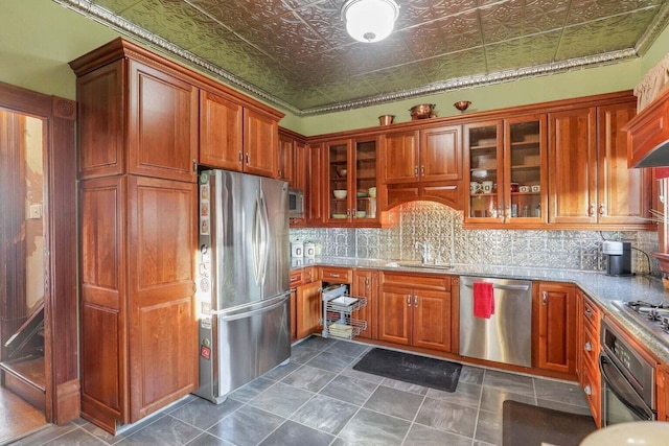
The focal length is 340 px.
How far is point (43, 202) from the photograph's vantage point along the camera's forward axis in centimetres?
220

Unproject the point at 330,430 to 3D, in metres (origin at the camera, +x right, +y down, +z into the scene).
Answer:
(-0.02, 1.34, 2.18)

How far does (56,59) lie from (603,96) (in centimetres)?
415

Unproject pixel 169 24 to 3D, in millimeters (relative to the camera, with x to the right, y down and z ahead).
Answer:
(-1254, -1513, 2576)

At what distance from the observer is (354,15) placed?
2.21m

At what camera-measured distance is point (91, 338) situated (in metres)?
2.26

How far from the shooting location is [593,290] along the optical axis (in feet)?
7.53

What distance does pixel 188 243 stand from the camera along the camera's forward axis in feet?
7.99

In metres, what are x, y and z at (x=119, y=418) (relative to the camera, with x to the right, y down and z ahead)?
(-1.33, 1.21, 2.10)

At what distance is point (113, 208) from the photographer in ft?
6.98

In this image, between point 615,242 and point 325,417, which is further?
point 615,242

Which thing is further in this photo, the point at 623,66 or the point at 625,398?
the point at 623,66

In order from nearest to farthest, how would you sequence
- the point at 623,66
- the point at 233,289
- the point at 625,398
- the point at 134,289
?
the point at 625,398 → the point at 134,289 → the point at 233,289 → the point at 623,66

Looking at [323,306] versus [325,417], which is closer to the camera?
[325,417]

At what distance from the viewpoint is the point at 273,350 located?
291cm

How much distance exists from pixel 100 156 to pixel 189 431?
187 cm

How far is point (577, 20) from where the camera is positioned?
2496 mm

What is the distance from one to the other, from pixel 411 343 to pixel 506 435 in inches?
50.6

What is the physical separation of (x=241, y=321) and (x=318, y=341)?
1.39 m

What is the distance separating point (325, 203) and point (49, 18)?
280 centimetres

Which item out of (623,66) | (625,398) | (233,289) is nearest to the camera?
(625,398)

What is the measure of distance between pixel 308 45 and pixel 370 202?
176cm

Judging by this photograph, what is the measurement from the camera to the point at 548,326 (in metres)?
2.82
